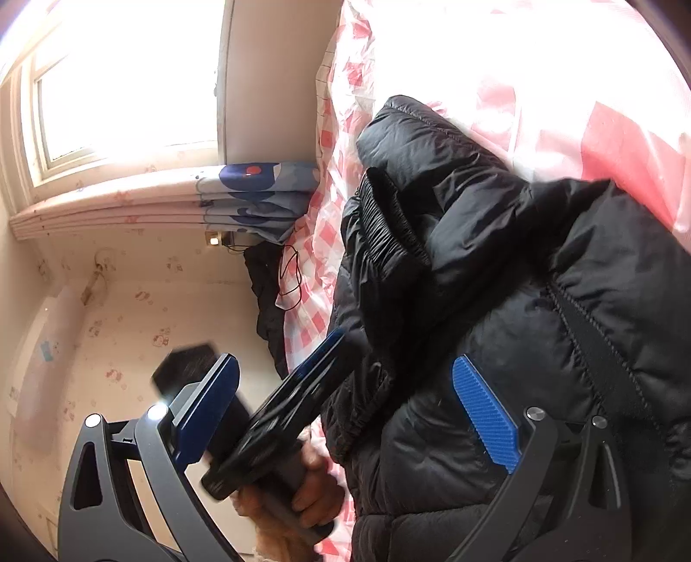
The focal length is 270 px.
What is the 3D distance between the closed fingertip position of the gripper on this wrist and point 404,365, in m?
0.079

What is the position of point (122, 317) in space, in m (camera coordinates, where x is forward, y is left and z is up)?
(1.127, 1.288, -0.198)

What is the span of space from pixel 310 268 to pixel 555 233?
816mm

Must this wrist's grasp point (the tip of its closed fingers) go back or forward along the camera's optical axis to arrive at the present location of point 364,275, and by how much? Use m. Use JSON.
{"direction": "forward", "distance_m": 0.042}

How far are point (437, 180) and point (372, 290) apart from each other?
0.278 feet

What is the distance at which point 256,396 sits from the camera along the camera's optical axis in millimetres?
1027

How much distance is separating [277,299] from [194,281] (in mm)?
690

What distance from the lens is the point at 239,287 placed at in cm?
135.2

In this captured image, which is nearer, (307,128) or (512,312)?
(512,312)

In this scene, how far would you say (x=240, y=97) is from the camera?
70.4cm

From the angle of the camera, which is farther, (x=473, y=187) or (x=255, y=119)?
(x=255, y=119)

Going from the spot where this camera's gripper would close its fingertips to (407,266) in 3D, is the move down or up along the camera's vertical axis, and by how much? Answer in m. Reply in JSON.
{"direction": "up", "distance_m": 0.046}

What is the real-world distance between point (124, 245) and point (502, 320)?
1.651 meters

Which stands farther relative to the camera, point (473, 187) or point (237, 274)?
point (237, 274)

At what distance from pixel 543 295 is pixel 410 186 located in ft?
0.388

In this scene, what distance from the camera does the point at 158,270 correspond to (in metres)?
1.247

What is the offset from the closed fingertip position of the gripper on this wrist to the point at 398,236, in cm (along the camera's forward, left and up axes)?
(3.4, -3.2, 6.6)

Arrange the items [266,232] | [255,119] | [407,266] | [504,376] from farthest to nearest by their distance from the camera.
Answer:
[266,232] > [255,119] > [407,266] > [504,376]

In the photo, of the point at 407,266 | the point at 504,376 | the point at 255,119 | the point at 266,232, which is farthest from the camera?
the point at 266,232

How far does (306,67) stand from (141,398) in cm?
154.2

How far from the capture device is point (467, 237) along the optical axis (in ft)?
0.415

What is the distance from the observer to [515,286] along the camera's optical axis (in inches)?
4.44

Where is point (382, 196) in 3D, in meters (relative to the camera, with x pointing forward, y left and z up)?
(0.186, -0.027, 0.063)

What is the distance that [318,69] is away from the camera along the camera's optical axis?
2.162 feet

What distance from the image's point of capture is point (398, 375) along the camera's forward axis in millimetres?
193

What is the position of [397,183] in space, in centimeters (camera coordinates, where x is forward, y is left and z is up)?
(18.9, -4.0, 7.5)

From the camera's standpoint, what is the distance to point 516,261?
114 millimetres
